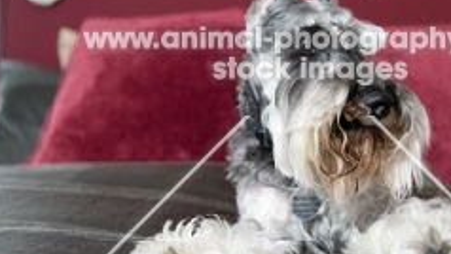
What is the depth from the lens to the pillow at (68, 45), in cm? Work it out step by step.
Edges: (76, 30), (61, 68)
True size across the line of sight ≈ 19.3 cm
Size in pixels = √((76 − 61)² + (68 − 30)²) = 41 px
Focal length ≈ 580 px
Depth = focal length × true size ÷ size in pixels = 580 × 19.3 ÷ 41 = 273.0 cm
